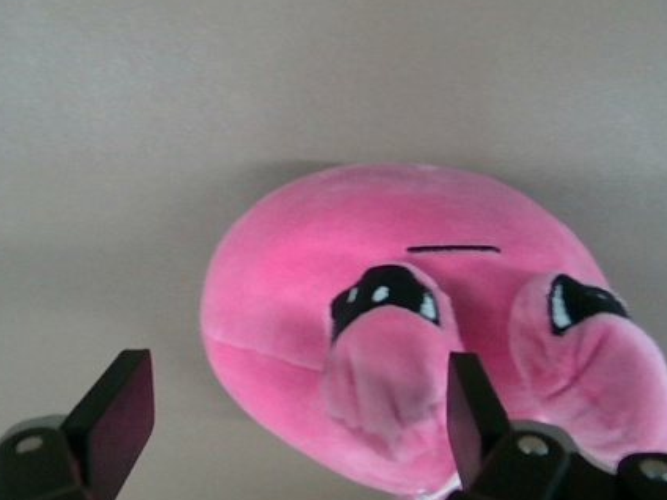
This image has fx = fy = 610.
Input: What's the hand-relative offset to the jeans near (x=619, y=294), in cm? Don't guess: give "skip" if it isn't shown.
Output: skip
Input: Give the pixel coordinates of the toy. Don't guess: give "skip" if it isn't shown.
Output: (x=434, y=324)
